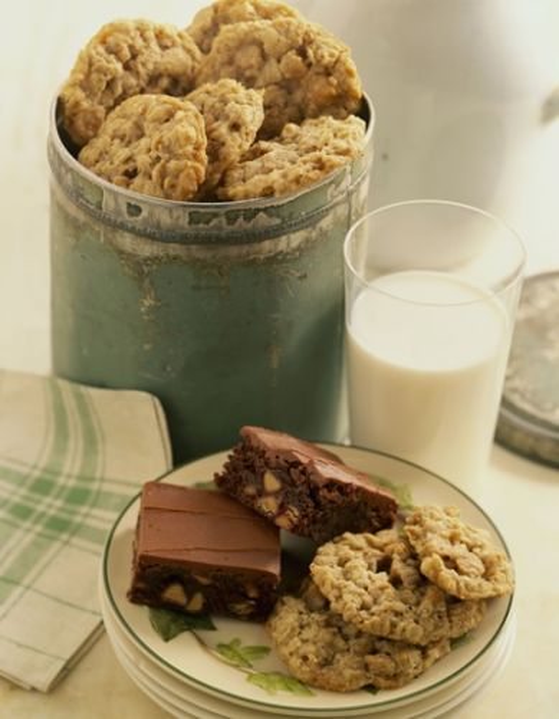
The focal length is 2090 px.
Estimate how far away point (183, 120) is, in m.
0.919
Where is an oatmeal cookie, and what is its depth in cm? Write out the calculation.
Position in the image: (342, 649)
Edge pixels: (268, 627), (424, 670)
Size in pixels = √((424 − 268)² + (670 − 627)²) = 162 px
Physical size ≈ 6.7 cm
Depth = focal length × physical size / size in pixels = 2090 × 6.7 / 162 = 86.4 cm
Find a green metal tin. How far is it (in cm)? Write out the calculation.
Position in the image: (204, 299)
Edge pixels: (52, 256), (342, 340)
Size in pixels = √((342 − 52)² + (340 − 256)²) = 302 px
Physical size ≈ 14.1 cm
Depth = focal length × physical size / size in pixels = 2090 × 14.1 / 302 = 97.6 cm
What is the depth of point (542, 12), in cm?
108.4
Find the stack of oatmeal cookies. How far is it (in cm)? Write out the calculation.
Position in the image: (388, 601)
Edge pixels: (282, 659), (495, 547)
Size in pixels = √((495 − 282)² + (659 − 547)²) = 241 px
Physical size ≈ 10.0 cm
Depth = focal length × physical size / size in pixels = 2090 × 10.0 / 241 = 86.7 cm
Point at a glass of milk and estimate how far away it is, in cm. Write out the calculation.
Position in the image: (430, 332)
Edge pixels: (427, 468), (430, 200)
Size in pixels = √((430 − 427)² + (468 − 200)²) = 268 px
Physical size ≈ 12.8 cm
Depth = focal length × physical size / size in pixels = 2090 × 12.8 / 268 = 99.8 cm
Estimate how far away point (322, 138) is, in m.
0.947
